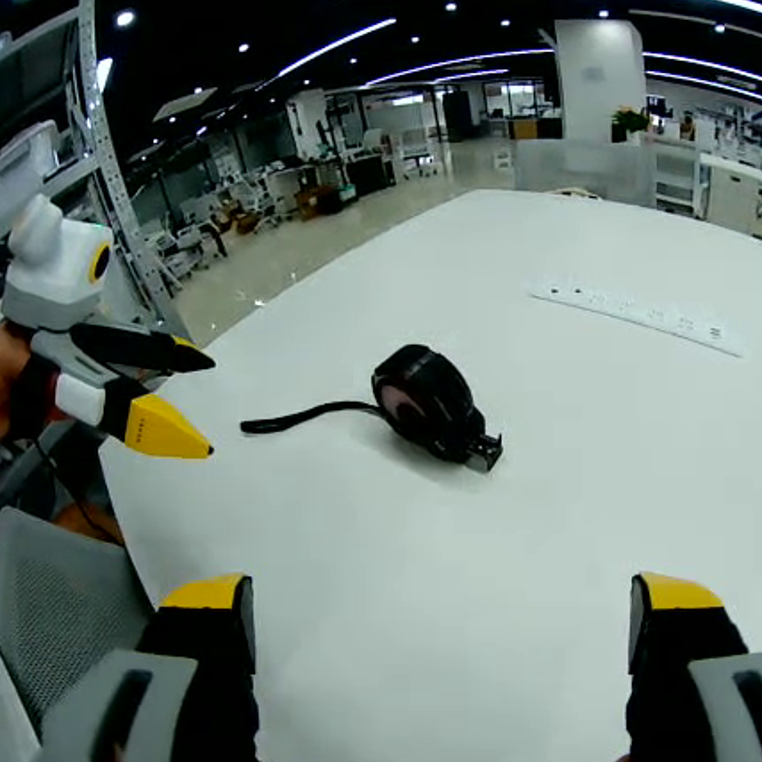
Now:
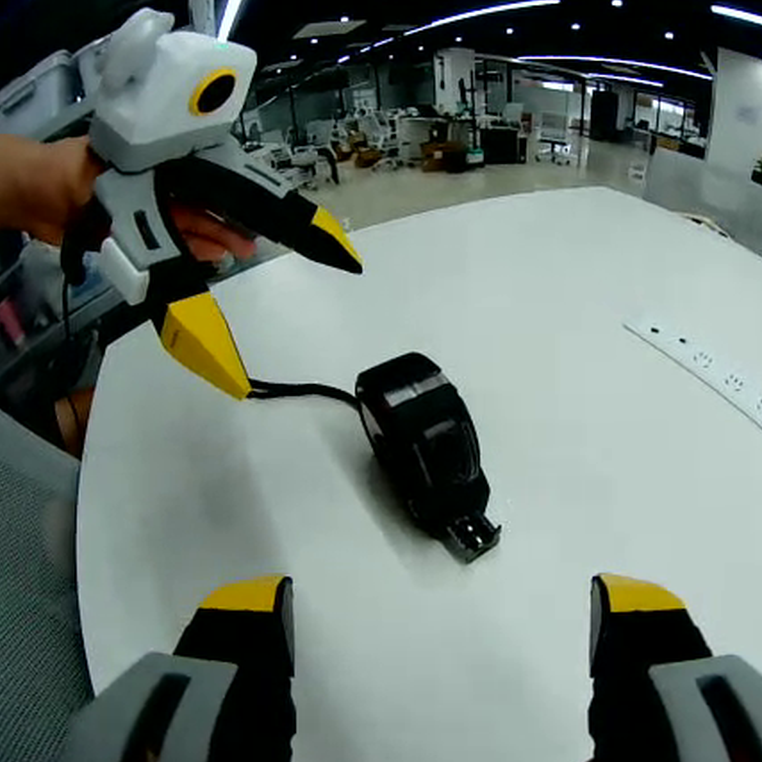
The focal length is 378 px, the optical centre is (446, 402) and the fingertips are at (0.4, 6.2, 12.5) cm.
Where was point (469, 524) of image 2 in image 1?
[478, 445]
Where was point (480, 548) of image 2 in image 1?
[494, 455]
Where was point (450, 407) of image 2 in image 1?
[447, 366]
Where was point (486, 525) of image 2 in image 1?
[490, 440]
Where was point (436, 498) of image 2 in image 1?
[456, 430]
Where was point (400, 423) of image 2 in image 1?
[422, 385]
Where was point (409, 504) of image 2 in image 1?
[436, 444]
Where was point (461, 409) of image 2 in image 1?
[452, 367]
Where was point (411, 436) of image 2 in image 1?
[431, 392]
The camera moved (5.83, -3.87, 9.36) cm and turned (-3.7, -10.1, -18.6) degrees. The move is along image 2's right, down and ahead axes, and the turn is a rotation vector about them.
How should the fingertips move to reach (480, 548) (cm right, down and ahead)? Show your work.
Same point in image 1: (494, 455)
Lens distortion: too large to triangulate
Depth by eye ≈ 20.2 cm
Right of the camera ≈ 2.0 cm
Down from the camera ≈ 8.3 cm
Offset = (right, down, depth) - fingertips = (2.0, 8.3, 20.2) - (0.4, 6.2, 12.5) = (1.6, 2.1, 7.7) cm
Is that point where the fingertips would close? no
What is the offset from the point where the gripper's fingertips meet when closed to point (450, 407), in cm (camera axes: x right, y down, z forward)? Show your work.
Same point in image 1: (447, 366)
Lens distortion: small
Corrected for the turn = (447, 366) rotated by (3.7, 10.1, 18.6) degrees = (529, 354)
Parallax in x = 529 - 450 = 79 px
Pixels from centre = 529 - 446 = 83 px
Depth = (focal length × move right - pixels from centre × move ahead) / parallax = (378 × 5.83 - 83 × 9.36) / 79 = (2203.74 - 776.88) / 79 = 1426.86 / 79 = 18.1 cm
Right of the camera = (x - centre x) × depth / focal length = (450 - 446) × 18.1 / 378 = 0.2 cm
Down from the camera = (y - centre y) × depth / focal length = (407 - 402) × 18.1 / 378 = 0.2 cm
Offset = (right, down, depth) - fingertips = (0.2, 0.2, 18.1) - (0.4, 6.2, 12.5) = (-0.2, -6.0, 5.6) cm
Is that point where the fingertips would close? no
